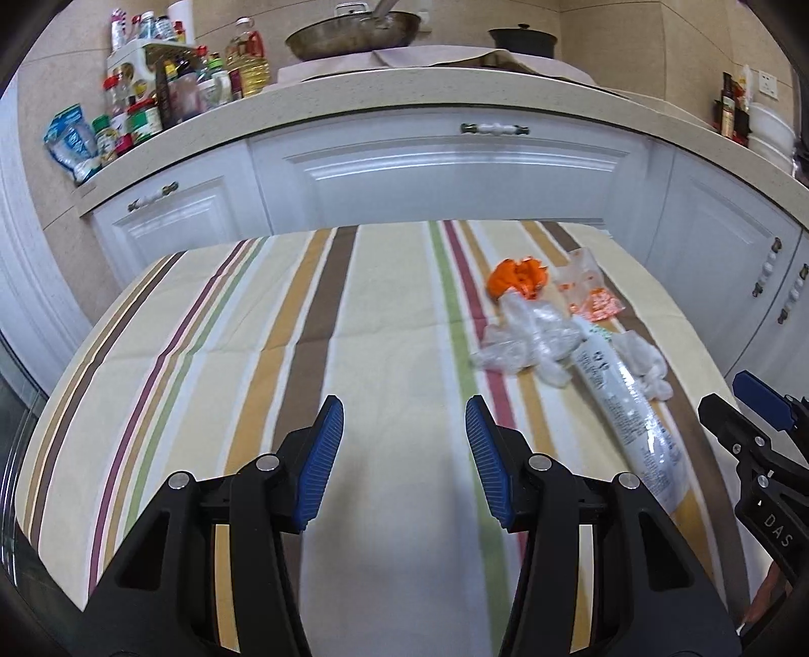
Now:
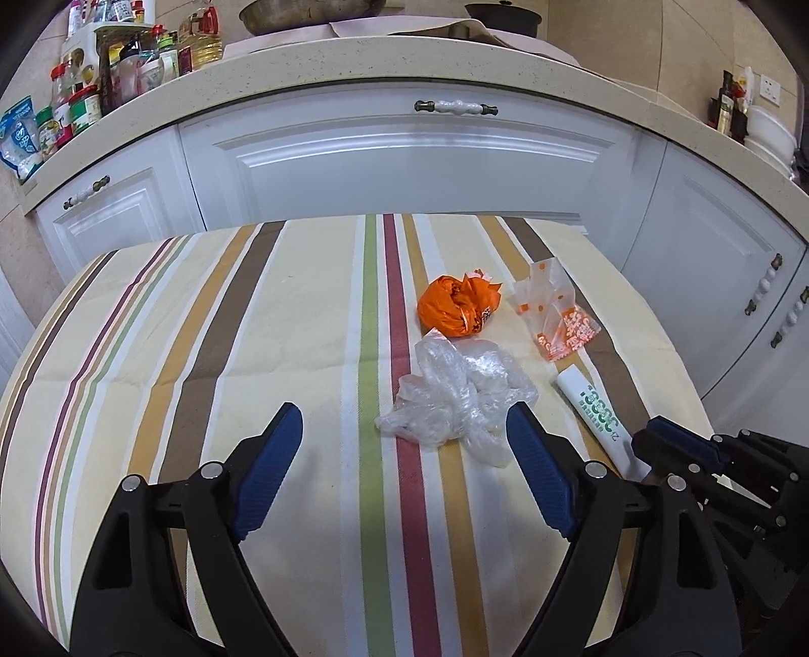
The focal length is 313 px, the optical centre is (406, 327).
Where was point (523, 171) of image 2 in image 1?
[552, 182]
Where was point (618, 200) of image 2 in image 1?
[637, 204]
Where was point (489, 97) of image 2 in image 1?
[521, 118]
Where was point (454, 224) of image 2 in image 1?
[502, 227]
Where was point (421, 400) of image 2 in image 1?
[503, 339]
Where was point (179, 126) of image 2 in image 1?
[249, 140]
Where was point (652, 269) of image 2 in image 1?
[670, 265]
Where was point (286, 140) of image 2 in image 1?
[350, 157]
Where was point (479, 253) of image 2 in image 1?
[525, 249]
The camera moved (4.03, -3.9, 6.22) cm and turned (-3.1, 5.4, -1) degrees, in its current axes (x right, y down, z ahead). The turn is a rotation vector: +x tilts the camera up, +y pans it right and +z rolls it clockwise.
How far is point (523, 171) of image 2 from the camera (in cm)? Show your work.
Match in image 1: (552, 182)
Lens distortion: too large to triangulate
Estimated depth ≈ 45.0 cm
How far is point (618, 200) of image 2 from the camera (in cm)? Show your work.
Match in image 1: (637, 204)
Lens distortion: too large to triangulate
Estimated depth ≈ 51.9 cm
